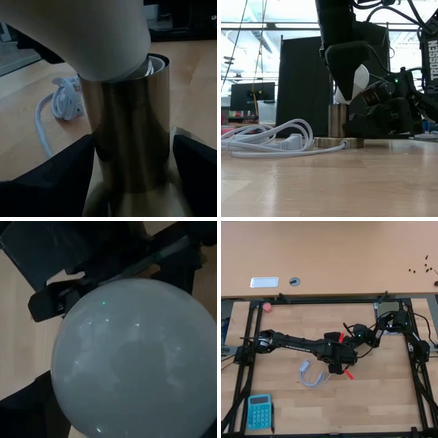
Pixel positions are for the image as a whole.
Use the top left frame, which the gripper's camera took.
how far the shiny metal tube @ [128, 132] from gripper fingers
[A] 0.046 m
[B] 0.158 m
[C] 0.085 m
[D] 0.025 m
D

